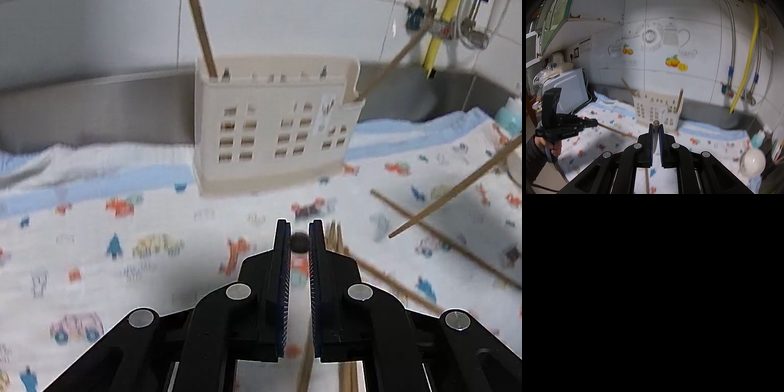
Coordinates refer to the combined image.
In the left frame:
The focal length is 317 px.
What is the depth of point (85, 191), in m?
0.299
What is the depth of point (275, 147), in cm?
33.9
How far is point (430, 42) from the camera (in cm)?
54.7
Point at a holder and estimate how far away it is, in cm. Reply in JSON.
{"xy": [273, 131], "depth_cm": 32.3}
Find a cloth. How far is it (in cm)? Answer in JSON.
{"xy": [42, 254], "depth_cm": 21.8}
